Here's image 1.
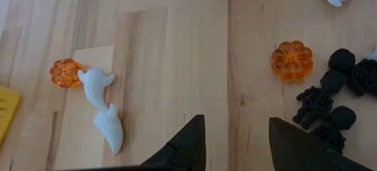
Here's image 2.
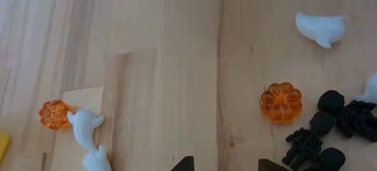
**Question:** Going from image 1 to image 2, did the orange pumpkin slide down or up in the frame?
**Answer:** down

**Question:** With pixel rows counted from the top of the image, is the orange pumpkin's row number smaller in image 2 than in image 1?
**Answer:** no

